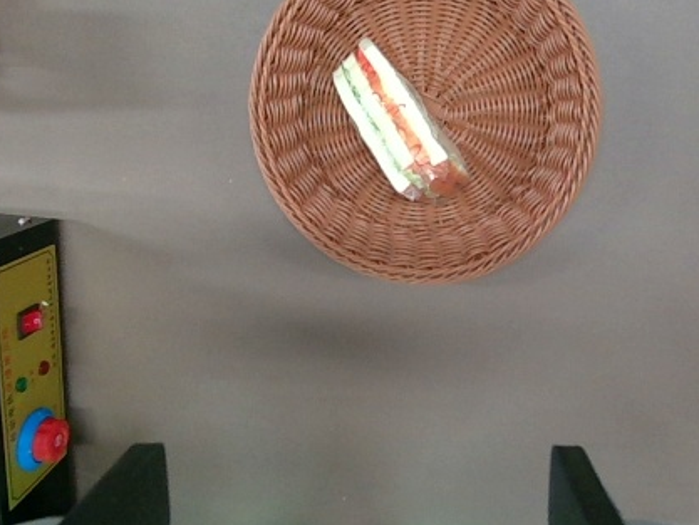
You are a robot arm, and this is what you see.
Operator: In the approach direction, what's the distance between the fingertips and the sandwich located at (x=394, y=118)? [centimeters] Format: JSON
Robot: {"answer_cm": 35.4}
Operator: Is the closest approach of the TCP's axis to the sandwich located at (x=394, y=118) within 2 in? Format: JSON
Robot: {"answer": false}
